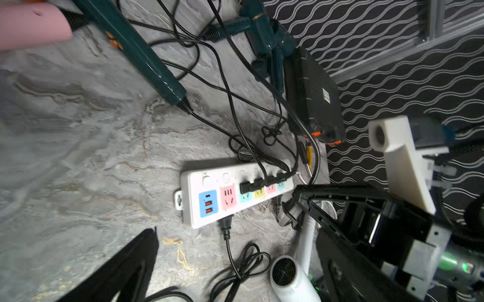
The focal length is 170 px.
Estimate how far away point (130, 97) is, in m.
0.237
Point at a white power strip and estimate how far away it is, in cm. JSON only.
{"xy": [209, 198], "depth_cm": 26.4}
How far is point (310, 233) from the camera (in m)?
0.456
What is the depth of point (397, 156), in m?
0.179
